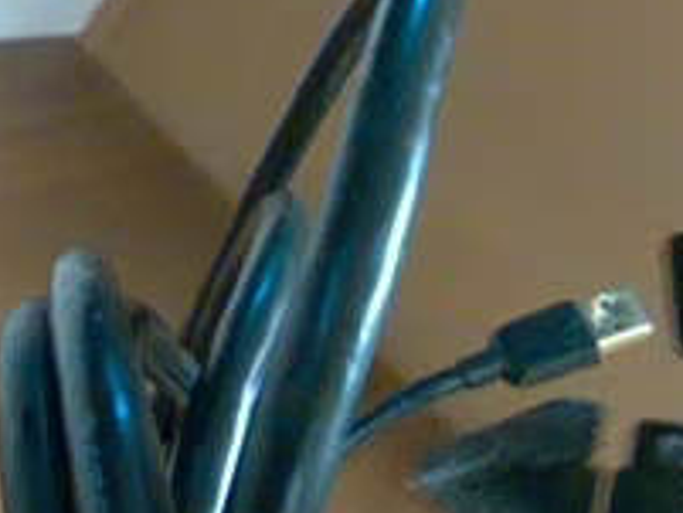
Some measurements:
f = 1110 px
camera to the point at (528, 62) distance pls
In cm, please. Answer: Roughly 87.6 cm
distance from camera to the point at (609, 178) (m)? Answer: Roughly 0.870 m
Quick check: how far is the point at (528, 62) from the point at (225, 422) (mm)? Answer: Roughly 821 mm
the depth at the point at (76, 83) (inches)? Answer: Roughly 36.8 in
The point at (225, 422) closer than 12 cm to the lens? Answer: Yes
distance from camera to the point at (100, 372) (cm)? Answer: Roughly 7.6 cm
